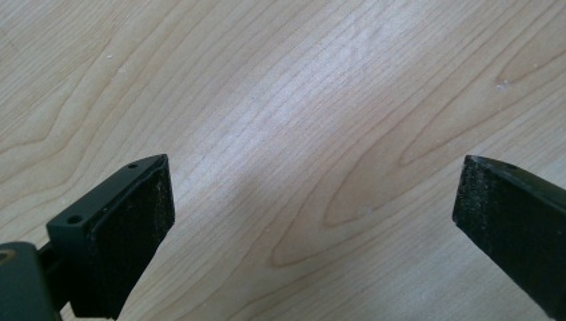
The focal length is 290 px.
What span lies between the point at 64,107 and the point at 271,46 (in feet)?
0.353

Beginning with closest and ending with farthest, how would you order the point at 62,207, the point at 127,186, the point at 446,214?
the point at 127,186 → the point at 446,214 → the point at 62,207

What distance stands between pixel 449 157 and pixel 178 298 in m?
0.131

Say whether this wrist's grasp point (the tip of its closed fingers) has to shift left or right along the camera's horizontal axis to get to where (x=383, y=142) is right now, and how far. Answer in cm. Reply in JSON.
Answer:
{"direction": "right", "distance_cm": 3.2}

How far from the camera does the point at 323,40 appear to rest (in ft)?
0.412

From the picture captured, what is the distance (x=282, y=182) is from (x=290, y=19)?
72 mm

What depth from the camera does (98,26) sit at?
0.469 ft

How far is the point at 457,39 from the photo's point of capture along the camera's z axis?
0.117 metres

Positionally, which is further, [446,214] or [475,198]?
[446,214]

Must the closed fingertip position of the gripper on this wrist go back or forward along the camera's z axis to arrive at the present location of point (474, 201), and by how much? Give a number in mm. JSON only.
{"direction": "back", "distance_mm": 29}

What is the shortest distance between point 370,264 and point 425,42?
9.4cm

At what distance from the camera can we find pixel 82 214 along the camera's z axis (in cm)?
6.1

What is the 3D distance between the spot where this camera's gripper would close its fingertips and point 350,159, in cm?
2.1

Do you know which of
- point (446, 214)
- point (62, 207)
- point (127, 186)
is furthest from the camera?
point (62, 207)

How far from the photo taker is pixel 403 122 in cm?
11.9

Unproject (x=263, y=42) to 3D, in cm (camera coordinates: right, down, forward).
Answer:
(-0.9, -5.3, 13.0)

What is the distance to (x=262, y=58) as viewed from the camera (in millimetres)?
130

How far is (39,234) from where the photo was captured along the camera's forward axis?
141mm

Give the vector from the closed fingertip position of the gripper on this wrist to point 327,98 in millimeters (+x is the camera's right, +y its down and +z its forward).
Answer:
(9, -29, 13)

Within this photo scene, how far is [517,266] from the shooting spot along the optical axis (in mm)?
70

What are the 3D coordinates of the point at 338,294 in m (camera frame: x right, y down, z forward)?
(0.023, 0.055, 0.119)

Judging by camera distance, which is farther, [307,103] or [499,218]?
[307,103]

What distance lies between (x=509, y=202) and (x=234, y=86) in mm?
108

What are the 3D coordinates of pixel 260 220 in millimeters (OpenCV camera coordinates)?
(-10, 26, 126)

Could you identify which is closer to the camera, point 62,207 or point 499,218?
point 499,218

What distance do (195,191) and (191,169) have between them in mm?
10

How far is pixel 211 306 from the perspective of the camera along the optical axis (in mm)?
127
